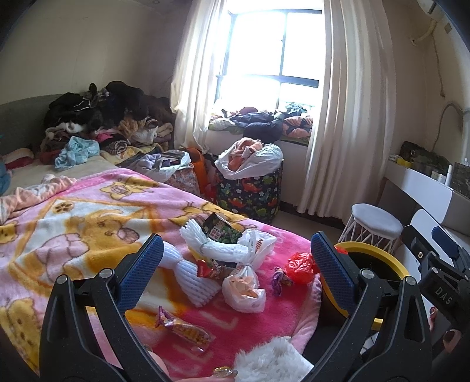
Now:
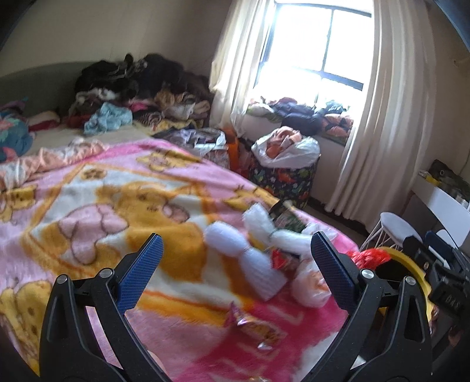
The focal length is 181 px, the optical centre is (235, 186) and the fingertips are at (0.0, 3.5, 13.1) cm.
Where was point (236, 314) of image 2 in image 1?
[162, 317]
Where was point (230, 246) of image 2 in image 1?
[165, 259]
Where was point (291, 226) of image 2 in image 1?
[227, 236]
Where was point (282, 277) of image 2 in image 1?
[213, 285]
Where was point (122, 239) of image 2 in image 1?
[82, 260]
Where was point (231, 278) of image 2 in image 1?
[169, 288]
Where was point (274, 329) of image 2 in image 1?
[203, 332]
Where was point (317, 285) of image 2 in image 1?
[246, 290]
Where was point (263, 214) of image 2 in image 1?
[196, 228]
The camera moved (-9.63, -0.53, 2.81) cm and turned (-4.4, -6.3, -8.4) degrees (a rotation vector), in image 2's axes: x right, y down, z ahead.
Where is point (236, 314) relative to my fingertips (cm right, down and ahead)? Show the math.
Match in image 1: (162, 317)
Lens distortion: too large to triangulate
Depth by eye ≈ 17.1 cm
Right of the camera ≈ 0.1 cm
Down from the camera ≈ 14.7 cm
Offset = (right, down, depth) - fingertips = (0.1, 14.7, 17.1) - (0.0, 3.5, 13.1) = (0.1, 11.2, 4.0) cm
Would closing now pinch that exact spot? no
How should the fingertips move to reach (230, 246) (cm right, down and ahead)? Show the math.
Match in image 1: (165, 259)
Lens distortion: too large to triangulate
Depth by eye ≈ 26.8 cm
Right of the camera ≈ -0.8 cm
Down from the camera ≈ 9.1 cm
Offset = (right, down, depth) - fingertips = (-0.8, 9.1, 26.8) - (0.0, 3.5, 13.1) = (-0.8, 5.6, 13.7) cm
Would closing now pinch that exact spot? no
